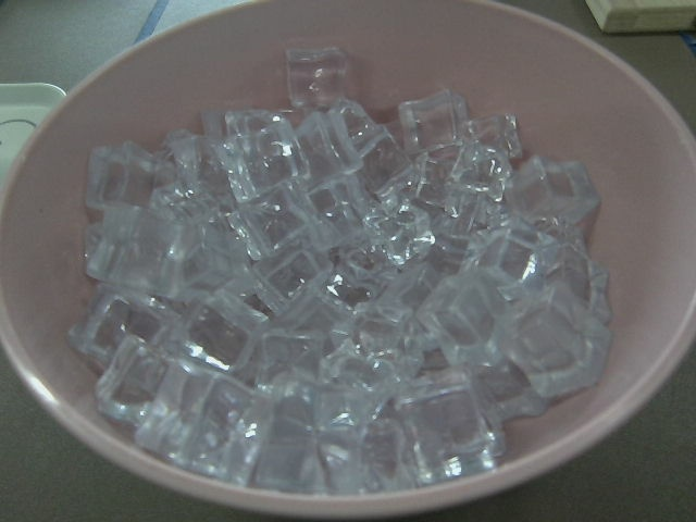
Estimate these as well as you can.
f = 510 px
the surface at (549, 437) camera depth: 12.8 centimetres
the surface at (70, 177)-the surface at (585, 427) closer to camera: The surface at (585, 427)
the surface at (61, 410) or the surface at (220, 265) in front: The surface at (61, 410)
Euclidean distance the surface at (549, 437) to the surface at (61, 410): 11.1 centimetres
